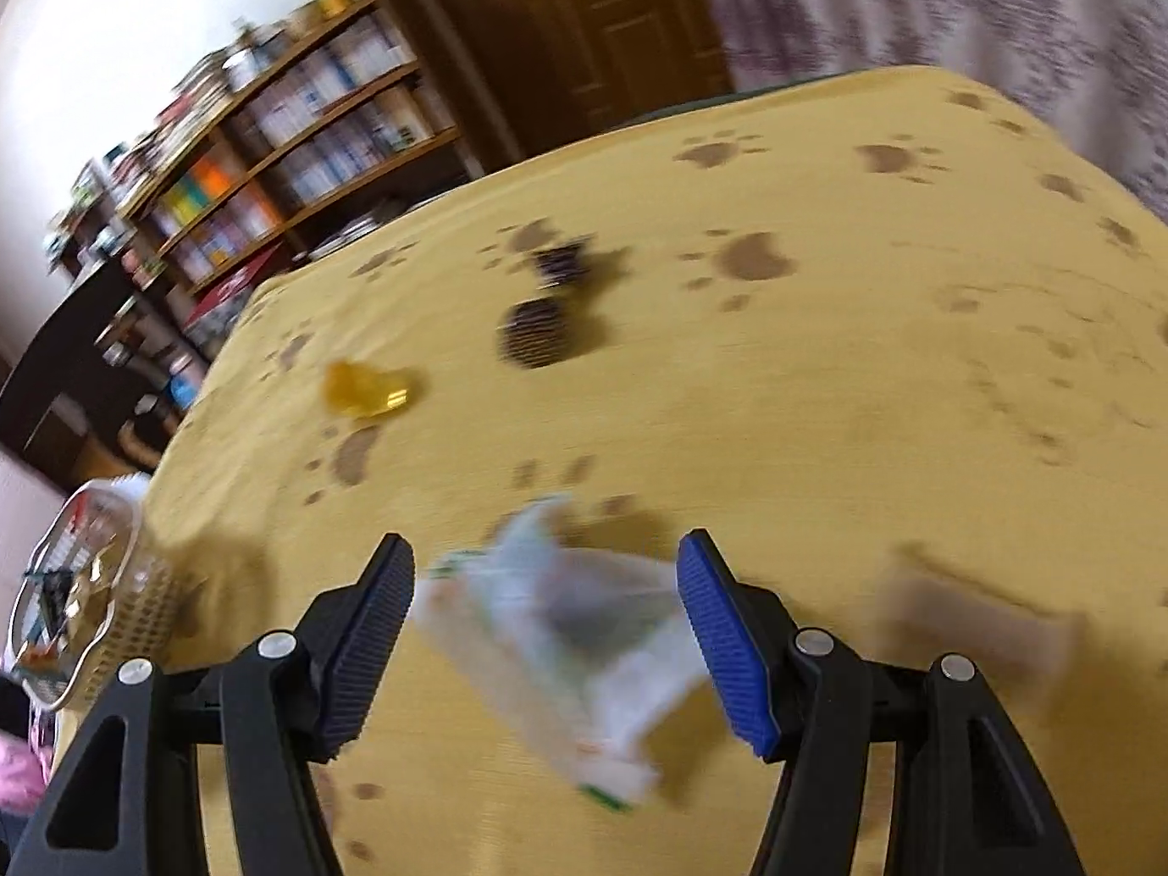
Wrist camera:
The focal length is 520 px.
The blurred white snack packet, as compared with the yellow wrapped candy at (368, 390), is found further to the right in the image.
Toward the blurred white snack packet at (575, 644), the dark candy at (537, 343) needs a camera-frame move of 1.4 cm right, 10.5 cm down and 11.2 cm back.
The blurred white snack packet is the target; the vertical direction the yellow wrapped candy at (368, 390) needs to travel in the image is down.
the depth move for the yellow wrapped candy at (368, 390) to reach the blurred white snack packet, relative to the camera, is closer
